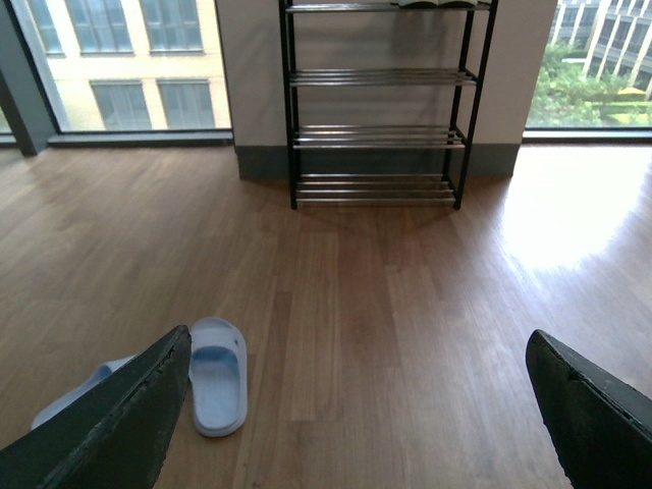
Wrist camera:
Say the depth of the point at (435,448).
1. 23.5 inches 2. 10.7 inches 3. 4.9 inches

1

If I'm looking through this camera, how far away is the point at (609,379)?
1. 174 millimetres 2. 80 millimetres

2

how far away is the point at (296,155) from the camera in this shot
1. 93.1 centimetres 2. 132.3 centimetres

2

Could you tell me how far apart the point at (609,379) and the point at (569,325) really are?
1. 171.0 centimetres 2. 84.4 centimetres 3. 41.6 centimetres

2

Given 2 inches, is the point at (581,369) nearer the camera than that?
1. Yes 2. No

2

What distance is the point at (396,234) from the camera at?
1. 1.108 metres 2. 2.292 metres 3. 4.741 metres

1

